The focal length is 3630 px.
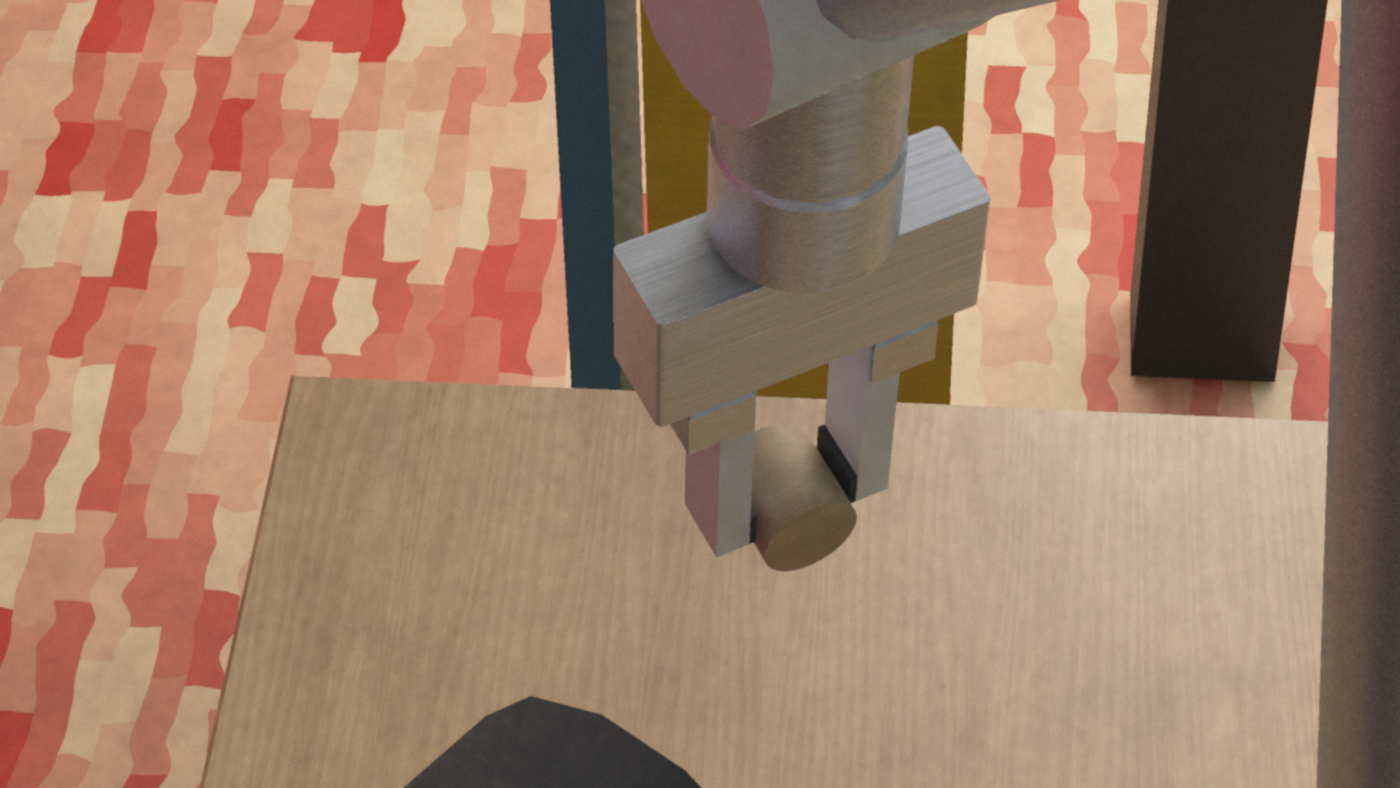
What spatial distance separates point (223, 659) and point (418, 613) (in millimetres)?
1180

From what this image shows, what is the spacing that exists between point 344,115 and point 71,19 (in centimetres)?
26.2

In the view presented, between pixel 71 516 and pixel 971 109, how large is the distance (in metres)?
0.786

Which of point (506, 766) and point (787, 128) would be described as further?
point (787, 128)

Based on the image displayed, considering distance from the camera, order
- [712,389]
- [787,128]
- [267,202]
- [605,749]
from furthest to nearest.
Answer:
1. [267,202]
2. [712,389]
3. [787,128]
4. [605,749]

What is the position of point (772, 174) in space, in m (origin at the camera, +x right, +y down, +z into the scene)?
(0.019, -0.058, 0.964)

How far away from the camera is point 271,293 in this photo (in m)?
2.725

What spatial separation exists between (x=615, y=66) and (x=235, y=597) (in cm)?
61.8

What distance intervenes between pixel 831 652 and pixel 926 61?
20.05 inches

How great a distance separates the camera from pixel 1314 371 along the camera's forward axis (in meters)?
2.651

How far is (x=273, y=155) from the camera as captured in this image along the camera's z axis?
9.302 feet

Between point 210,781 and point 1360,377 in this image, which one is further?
point 210,781

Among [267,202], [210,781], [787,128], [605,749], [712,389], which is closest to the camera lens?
[605,749]

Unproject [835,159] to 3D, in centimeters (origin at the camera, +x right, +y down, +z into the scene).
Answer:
(3.6, -6.2, 95.7)

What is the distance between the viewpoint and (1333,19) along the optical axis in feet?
9.626

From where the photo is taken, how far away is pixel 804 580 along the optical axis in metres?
1.325

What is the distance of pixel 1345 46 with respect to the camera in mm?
729

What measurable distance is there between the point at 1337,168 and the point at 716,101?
22.2 centimetres

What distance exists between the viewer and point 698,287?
1005 mm

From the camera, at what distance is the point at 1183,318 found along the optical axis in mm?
2600

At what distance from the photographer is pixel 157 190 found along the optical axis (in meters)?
2.808

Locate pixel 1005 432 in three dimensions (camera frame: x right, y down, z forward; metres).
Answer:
(0.116, 0.015, 1.376)
